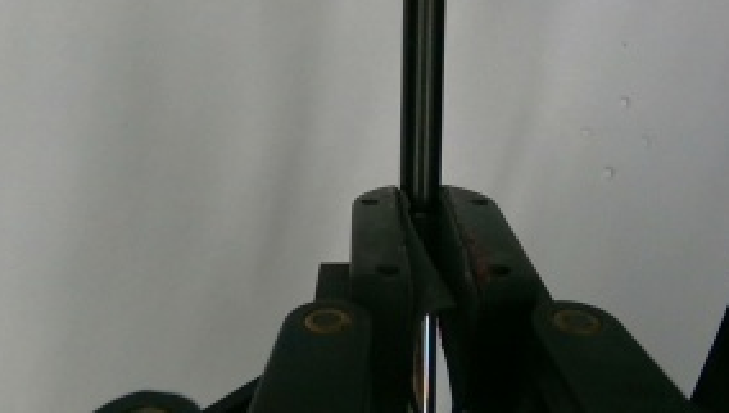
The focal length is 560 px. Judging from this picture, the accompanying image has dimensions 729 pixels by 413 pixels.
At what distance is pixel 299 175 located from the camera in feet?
0.596

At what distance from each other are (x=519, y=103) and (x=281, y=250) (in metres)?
0.091

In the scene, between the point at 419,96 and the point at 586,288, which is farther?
the point at 586,288

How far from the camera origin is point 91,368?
0.193 metres

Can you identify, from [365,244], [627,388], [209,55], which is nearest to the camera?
[627,388]

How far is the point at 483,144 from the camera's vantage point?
0.591 feet

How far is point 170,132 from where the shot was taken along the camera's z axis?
0.179 metres

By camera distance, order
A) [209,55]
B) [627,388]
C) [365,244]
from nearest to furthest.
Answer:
[627,388] → [365,244] → [209,55]

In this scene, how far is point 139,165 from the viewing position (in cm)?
18.0

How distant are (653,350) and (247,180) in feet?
0.493

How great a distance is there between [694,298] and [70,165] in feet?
0.699

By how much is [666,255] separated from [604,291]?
24 millimetres

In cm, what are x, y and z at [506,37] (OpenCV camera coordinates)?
(4.5, -5.3, 17.4)

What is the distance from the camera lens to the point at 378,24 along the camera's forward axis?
17.3cm

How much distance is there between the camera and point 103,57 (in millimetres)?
174

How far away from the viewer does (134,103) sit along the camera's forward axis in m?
0.177

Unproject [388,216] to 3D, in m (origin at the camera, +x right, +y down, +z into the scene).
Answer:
(0.004, 0.002, 0.097)

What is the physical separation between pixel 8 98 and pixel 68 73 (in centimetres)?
2.1

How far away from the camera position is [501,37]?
0.174 meters

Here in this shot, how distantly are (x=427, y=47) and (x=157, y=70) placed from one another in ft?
0.365

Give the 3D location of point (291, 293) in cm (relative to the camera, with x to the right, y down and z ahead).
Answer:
(-2.5, 3.0, 18.9)

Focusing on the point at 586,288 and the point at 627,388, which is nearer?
the point at 627,388

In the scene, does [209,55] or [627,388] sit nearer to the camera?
[627,388]
